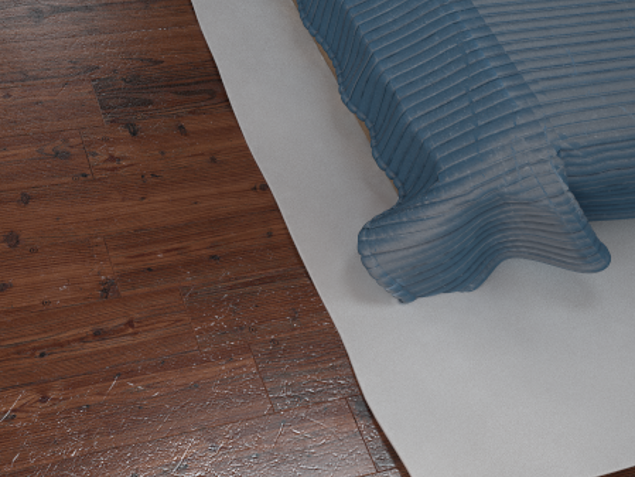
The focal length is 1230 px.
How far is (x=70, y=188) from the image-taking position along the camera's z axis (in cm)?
219

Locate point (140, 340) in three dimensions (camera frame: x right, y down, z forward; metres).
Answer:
(-0.28, 0.16, 2.00)

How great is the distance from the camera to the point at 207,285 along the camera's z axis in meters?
2.10

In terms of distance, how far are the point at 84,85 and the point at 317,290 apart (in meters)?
0.64

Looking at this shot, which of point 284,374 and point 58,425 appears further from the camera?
point 284,374

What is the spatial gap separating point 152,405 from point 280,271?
1.14 feet

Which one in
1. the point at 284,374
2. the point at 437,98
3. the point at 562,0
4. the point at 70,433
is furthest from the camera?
the point at 562,0

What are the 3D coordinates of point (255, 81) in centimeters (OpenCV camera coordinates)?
(-12, -31, 245)

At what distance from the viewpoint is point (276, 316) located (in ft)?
6.83

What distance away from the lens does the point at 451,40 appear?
7.27ft

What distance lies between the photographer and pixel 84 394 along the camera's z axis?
192 centimetres

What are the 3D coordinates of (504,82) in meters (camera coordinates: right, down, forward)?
(0.33, -0.27, 2.13)

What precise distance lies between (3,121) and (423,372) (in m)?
0.89

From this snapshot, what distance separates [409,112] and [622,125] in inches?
14.6

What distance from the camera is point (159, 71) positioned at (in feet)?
8.02

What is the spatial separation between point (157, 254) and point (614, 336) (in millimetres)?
787

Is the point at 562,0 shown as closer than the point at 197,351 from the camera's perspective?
No

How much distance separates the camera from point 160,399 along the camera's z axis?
194 centimetres

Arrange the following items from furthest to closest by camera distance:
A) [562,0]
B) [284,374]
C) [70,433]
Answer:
[562,0] → [284,374] → [70,433]

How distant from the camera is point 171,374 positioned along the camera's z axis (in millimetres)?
1972

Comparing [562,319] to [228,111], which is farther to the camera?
[228,111]

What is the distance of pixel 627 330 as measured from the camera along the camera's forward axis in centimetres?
215

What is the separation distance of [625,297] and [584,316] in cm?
9
